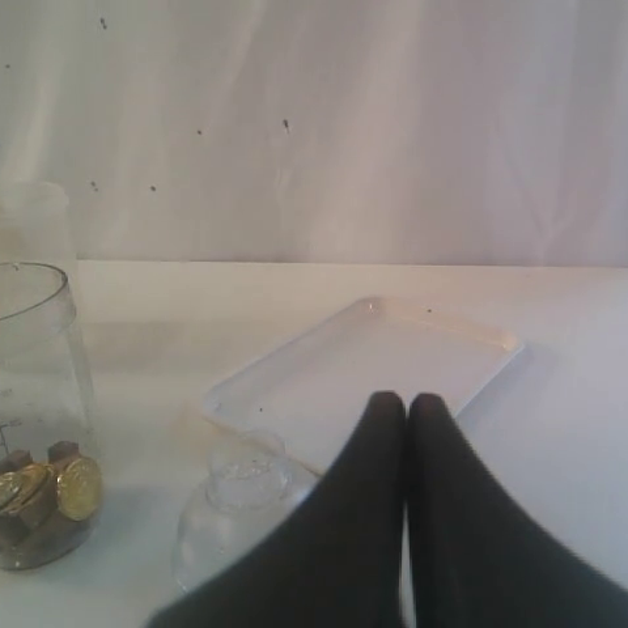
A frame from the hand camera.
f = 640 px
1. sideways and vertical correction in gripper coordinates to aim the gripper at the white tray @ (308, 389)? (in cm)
Left 6.9 centimeters and down 18.4 centimeters.
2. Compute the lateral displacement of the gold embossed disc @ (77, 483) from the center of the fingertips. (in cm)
Left 17.5 centimeters.
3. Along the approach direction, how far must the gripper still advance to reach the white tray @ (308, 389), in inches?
About 13.9 inches.
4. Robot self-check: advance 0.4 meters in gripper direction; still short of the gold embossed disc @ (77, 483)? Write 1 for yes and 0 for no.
0
